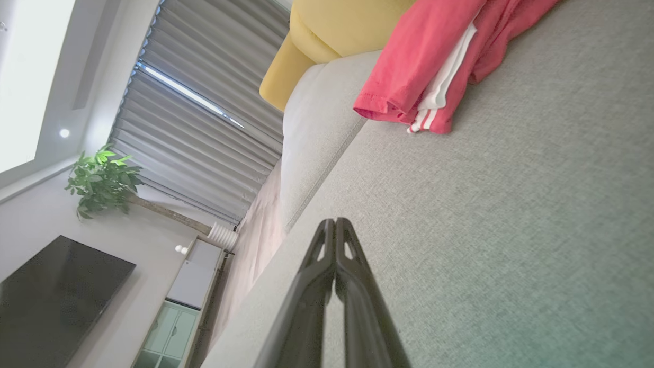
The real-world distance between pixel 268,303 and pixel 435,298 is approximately 271mm.
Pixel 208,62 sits 3316mm from the camera.
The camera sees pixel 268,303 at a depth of 357mm.
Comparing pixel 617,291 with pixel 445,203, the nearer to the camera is pixel 617,291.
